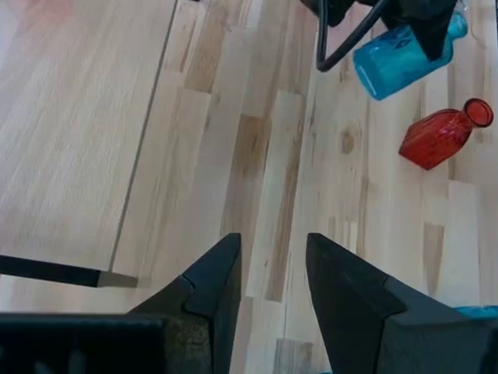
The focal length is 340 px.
<question>How wide does the hand have to open to take the red vase? Tell me briefly.</question>
<answer>Roughly 57 millimeters.</answer>
